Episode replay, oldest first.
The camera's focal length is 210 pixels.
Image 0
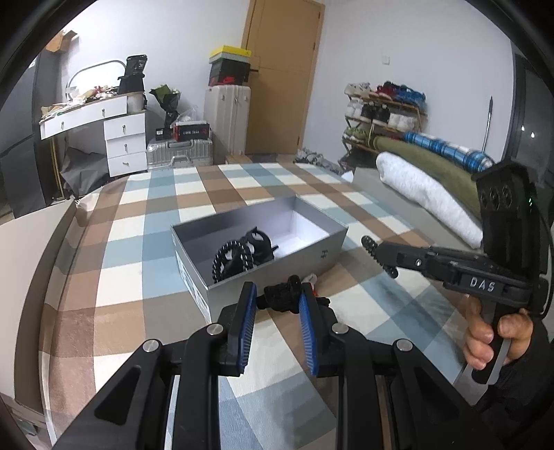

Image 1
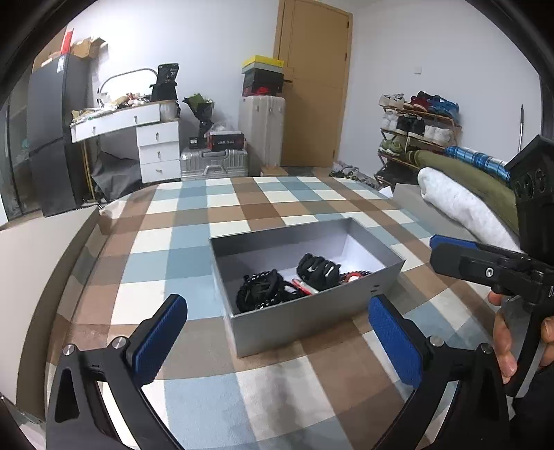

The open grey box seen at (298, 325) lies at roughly 0.163 m from the camera.
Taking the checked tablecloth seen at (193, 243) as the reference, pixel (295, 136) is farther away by 1.798 m.
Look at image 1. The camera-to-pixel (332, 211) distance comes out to 0.425 m.
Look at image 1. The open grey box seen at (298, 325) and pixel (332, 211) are 0.305 m apart.
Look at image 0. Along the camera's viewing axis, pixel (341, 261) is 0.297 m out.
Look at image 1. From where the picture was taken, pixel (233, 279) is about 0.231 m away.
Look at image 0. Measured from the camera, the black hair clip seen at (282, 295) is 0.127 m away.
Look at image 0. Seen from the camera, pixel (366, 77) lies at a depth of 1.386 m.
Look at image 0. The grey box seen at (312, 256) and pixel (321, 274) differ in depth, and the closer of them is the grey box seen at (312, 256).
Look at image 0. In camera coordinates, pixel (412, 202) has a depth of 0.433 m.
